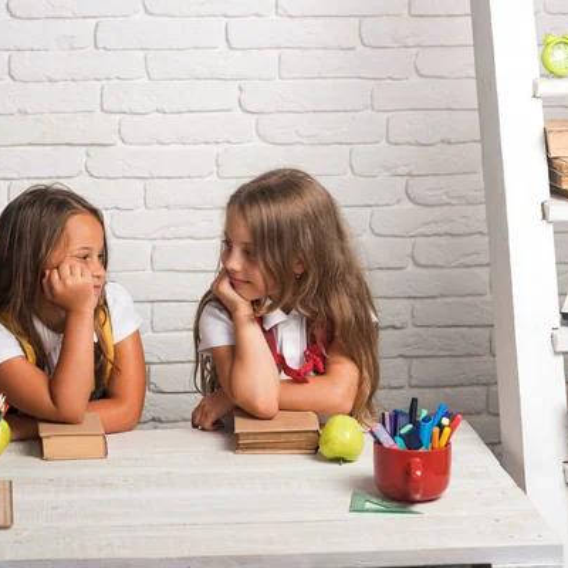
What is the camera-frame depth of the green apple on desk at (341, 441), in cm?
359.4
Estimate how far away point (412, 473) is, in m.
3.40
